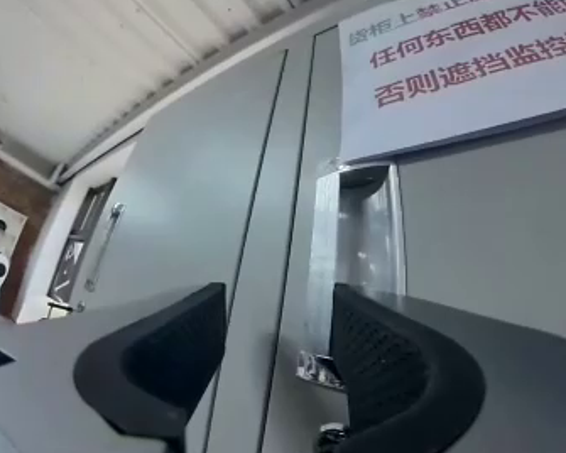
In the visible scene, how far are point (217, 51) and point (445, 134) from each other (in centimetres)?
160.3

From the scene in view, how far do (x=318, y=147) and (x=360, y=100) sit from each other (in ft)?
0.126

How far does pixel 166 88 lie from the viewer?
60.15 inches

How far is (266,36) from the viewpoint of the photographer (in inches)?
39.04

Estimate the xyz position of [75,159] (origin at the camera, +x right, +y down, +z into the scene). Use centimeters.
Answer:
(-287.6, -75.5, 287.2)

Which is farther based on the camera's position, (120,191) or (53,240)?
(53,240)

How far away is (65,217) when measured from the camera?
9.431 ft

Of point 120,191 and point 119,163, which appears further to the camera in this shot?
point 119,163

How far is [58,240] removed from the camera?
2812 millimetres

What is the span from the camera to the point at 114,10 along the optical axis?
0.986 m

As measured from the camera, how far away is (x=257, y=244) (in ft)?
0.460

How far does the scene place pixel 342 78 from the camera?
0.147m

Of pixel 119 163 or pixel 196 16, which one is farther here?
pixel 119 163

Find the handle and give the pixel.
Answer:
(359, 223)

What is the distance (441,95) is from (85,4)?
196.0 centimetres

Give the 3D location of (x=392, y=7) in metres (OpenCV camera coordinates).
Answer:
(0.088, -0.163, 0.139)

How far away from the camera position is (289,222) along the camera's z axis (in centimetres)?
13.3

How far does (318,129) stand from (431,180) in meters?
0.074
